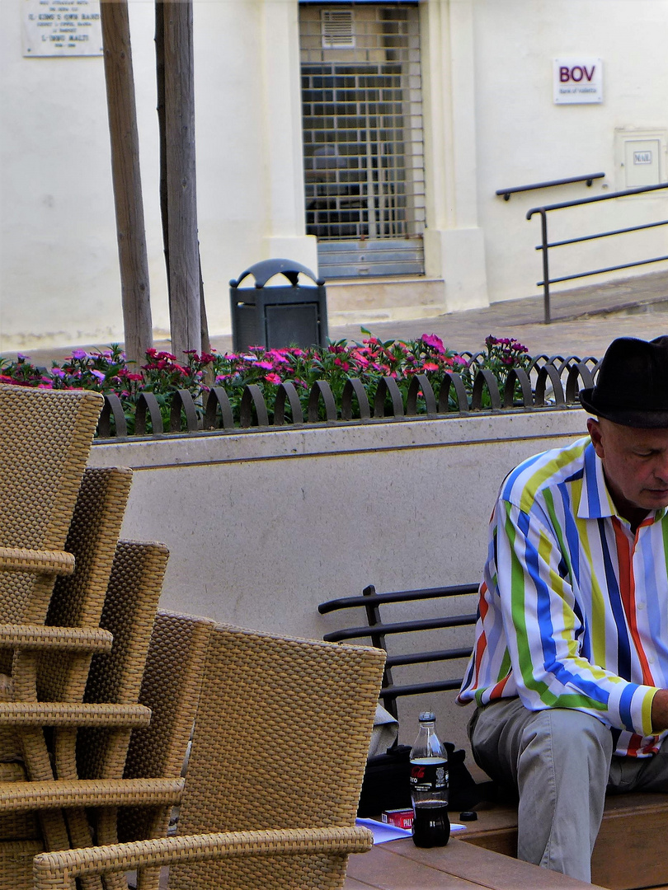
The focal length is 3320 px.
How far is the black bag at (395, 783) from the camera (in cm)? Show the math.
Endpoints: (358, 804), (485, 796)
Physical size ≈ 26.2 cm
Size in the image = sqrt((485 - 358)^2 + (804 - 796)^2) = 127 px
Distance from the camera = focal length * physical size / size in the image = 3320 * 26.2 / 127 = 684.9 cm
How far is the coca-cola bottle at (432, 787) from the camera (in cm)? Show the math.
Endpoints: (427, 711), (431, 846)
Physical size ≈ 25.8 cm
Size in the image = sqrt((431 - 427)^2 + (846 - 711)^2) = 135 px
Distance from the camera = focal length * physical size / size in the image = 3320 * 25.8 / 135 = 634.5 cm
